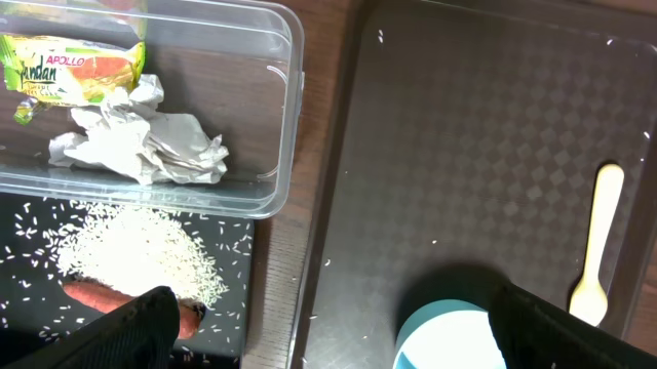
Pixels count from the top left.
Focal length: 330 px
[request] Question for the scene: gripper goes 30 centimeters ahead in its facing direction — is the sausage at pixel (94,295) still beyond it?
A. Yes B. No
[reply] B. No
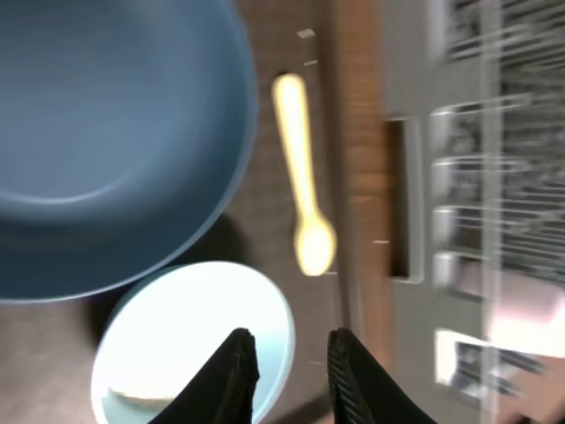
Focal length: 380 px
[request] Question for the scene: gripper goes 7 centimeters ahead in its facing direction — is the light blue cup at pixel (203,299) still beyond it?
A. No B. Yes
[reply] B. Yes
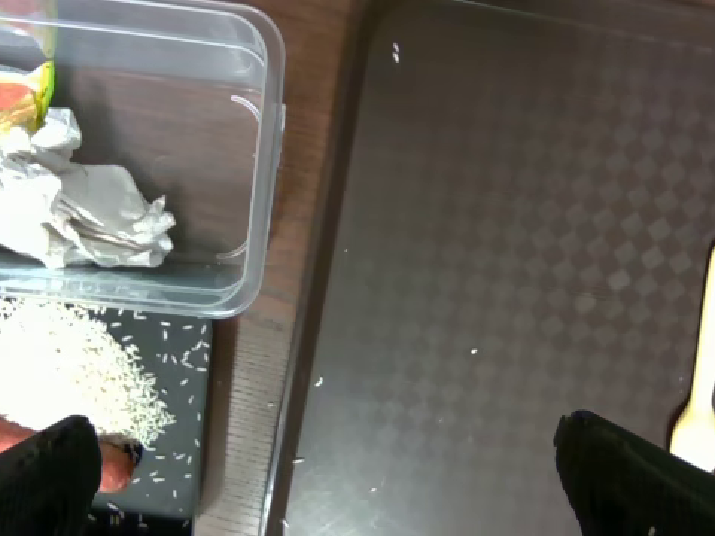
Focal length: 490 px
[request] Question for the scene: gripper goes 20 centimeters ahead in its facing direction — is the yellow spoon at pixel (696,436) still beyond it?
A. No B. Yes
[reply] A. No
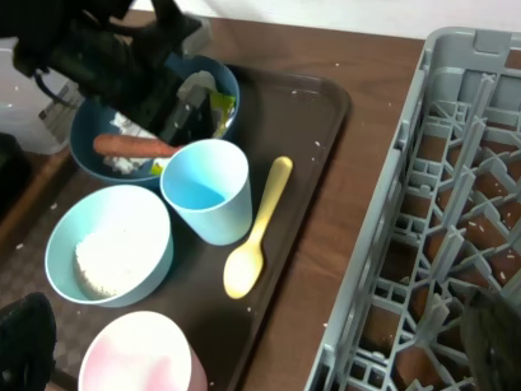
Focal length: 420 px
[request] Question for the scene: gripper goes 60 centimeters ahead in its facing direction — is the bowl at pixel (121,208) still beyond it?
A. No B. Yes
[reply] A. No
